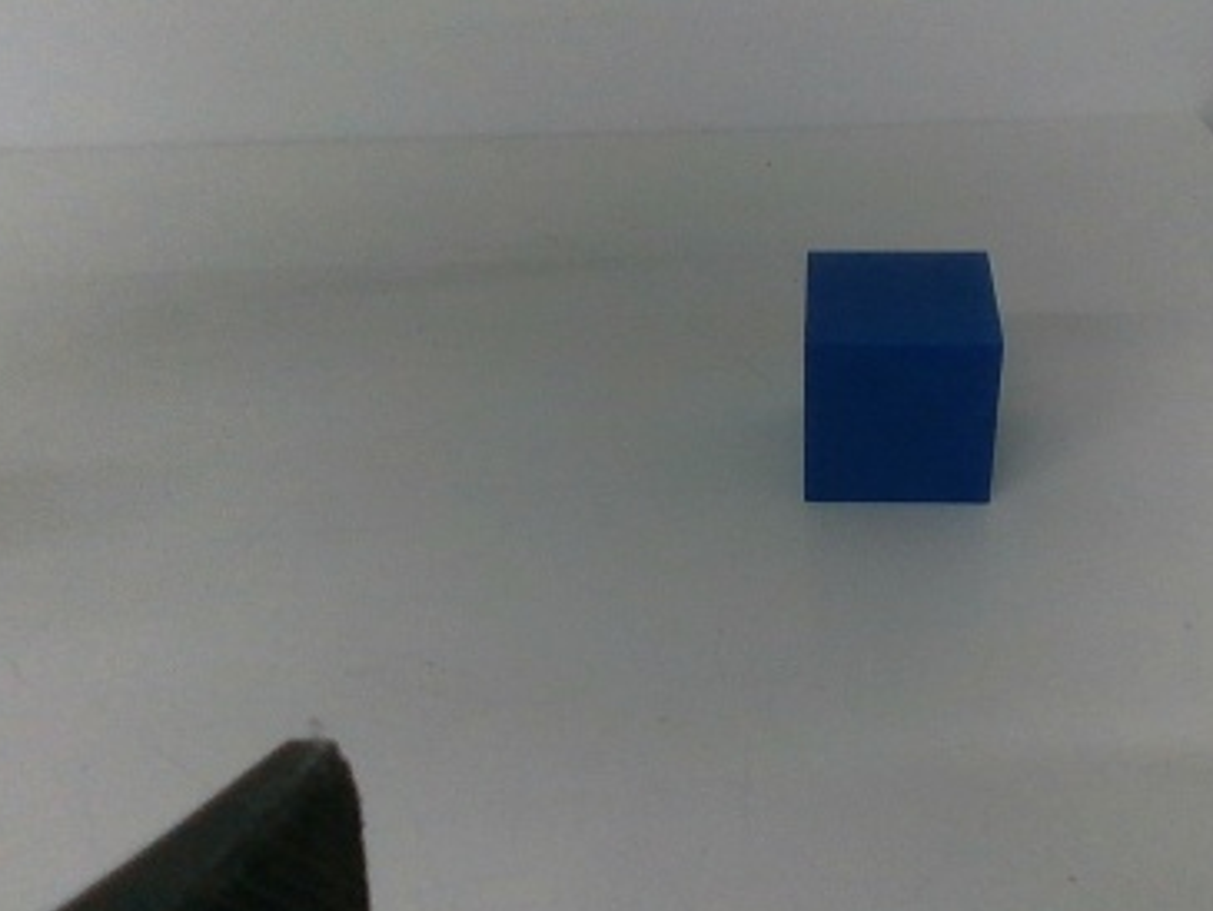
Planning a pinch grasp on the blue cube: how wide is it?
The blue cube: about 1.9 inches.
